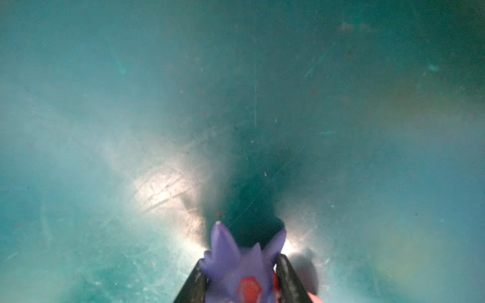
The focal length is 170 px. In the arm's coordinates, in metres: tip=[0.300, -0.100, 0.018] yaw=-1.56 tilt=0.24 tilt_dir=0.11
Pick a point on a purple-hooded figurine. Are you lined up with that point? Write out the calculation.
Purple-hooded figurine: at (236, 261)
Going straight down, the gripper lands at: (237, 266)
Error right in the image: about 0.000 m
Error up in the image: about 0.007 m
Image right, in the arm's axes = (cos(yaw), sin(yaw)) = (cos(-1.56), sin(-1.56)) = (0.011, -1.000)
Image up, in the arm's axes = (-sin(yaw), cos(yaw)) = (1.000, 0.011)
Move = error right * image right + error up * image up = 0.000 * (0.011, -1.000) + 0.007 * (1.000, 0.011) = (0.007, 0.000) m
Target = tip + move = (0.300, -0.100) + (0.007, 0.000) = (0.307, -0.100) m
Length of the move = sqrt(0.007^2 + 0.000^2) = 0.007 m
Lined up (within 0.02 m)? 0.007 < 0.02, so yes
